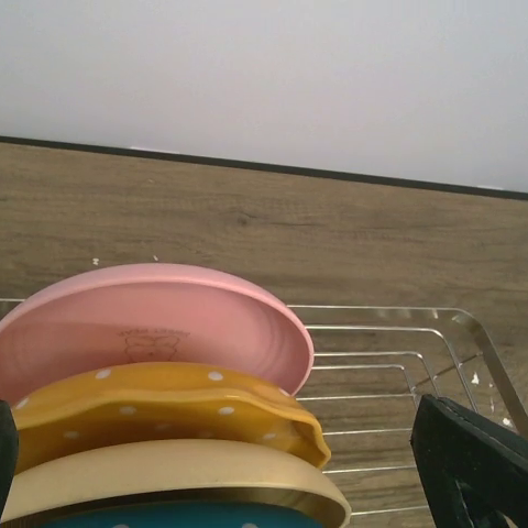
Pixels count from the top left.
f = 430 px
remaining stroke from the jaw tips to the pink plate at pixel (x=96, y=319) (cm) = 14
hand lateral shift for the pink plate at pixel (x=96, y=319) (cm; use signs: + is right) = -7
end effector to the orange dotted plate at pixel (x=140, y=402) axial (cm) = 6
